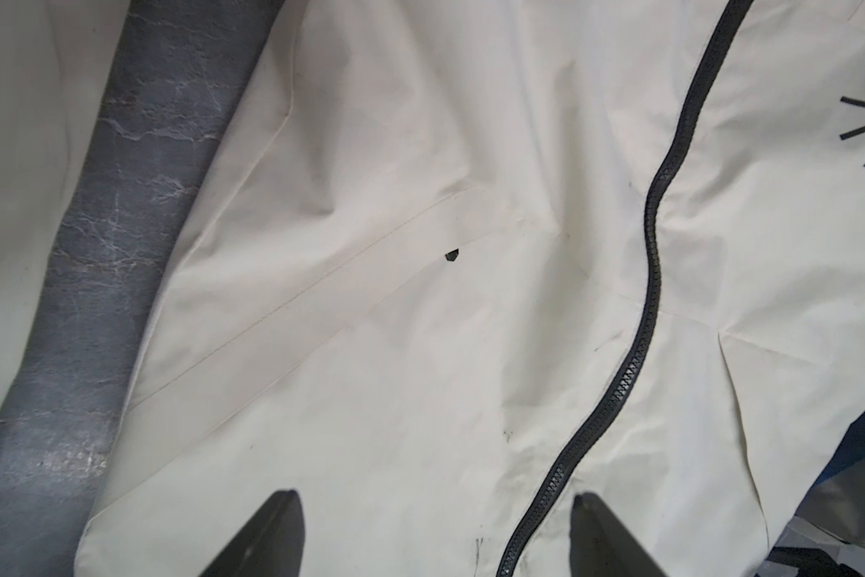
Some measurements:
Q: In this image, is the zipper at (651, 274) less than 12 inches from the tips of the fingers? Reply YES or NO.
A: YES
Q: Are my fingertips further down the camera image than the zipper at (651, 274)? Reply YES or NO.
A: YES
